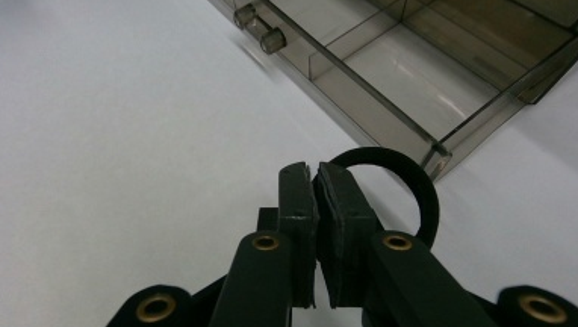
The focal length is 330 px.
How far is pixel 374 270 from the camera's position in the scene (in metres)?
0.07

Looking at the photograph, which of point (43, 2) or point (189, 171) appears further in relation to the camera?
point (43, 2)

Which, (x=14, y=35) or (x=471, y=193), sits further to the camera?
(x=14, y=35)

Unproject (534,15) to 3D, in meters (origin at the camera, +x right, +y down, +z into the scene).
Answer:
(0.102, -0.061, 0.138)

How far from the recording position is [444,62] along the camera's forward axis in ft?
0.58

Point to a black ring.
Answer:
[418,191]

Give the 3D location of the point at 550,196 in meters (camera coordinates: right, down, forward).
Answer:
(0.110, 0.014, 0.139)

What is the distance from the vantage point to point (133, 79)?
18.2 cm

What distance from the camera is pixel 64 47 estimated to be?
0.651 feet

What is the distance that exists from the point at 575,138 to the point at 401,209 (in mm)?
90

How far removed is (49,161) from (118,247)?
0.06 m

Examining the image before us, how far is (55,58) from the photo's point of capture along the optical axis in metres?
0.19

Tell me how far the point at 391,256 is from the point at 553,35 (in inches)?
5.29

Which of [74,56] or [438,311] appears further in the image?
[74,56]

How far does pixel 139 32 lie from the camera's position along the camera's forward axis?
0.20 metres

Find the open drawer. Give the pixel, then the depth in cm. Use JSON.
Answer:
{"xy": [388, 70], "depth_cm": 17.6}

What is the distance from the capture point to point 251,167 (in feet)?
0.50

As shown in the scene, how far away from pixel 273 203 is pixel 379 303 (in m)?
0.08

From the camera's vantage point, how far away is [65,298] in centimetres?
12.7
